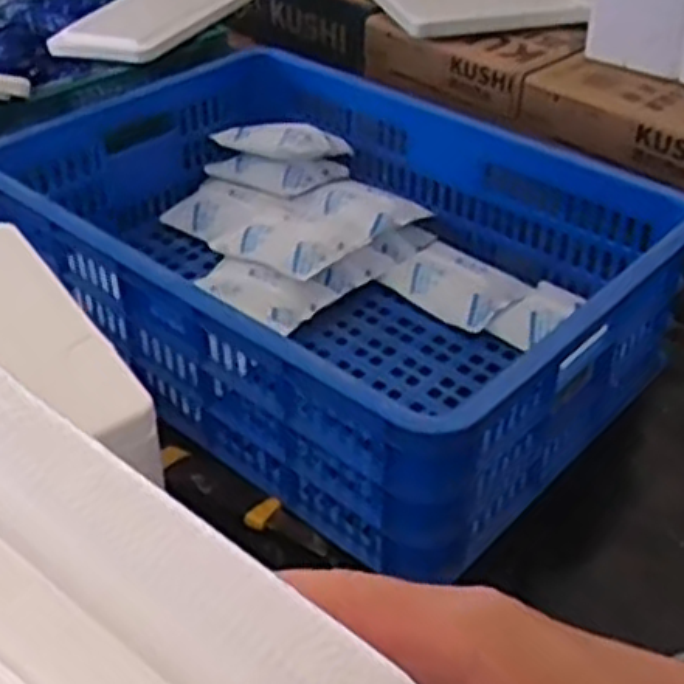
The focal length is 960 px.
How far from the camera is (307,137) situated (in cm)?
108.9

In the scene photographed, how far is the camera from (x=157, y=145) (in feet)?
3.62

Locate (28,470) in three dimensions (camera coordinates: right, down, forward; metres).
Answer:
(-0.083, 0.034, 0.260)

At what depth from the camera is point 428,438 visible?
2.171 ft

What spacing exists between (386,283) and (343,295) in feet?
0.17

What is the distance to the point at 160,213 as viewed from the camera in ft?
3.80

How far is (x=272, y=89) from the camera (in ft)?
3.68

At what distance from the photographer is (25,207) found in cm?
87.6

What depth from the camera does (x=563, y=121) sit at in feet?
3.54

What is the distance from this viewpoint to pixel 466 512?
0.75m

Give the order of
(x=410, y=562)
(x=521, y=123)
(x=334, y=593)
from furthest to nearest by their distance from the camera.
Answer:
(x=521, y=123) > (x=410, y=562) > (x=334, y=593)

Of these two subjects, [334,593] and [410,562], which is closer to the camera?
[334,593]

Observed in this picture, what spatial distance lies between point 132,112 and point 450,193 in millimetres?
364

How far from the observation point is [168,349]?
0.84 m

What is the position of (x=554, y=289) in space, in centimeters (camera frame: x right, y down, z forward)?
(22.2, -5.6, 100.5)

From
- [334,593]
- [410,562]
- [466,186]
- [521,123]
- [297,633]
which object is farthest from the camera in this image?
[521,123]

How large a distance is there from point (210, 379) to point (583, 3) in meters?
0.70

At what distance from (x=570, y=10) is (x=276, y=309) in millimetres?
551

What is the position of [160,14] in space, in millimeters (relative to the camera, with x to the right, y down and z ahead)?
(-254, -458, 1323)

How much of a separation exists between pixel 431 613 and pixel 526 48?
1.01m

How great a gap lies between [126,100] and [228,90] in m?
0.14

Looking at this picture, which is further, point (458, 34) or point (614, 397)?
point (458, 34)

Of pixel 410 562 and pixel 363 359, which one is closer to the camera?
pixel 410 562
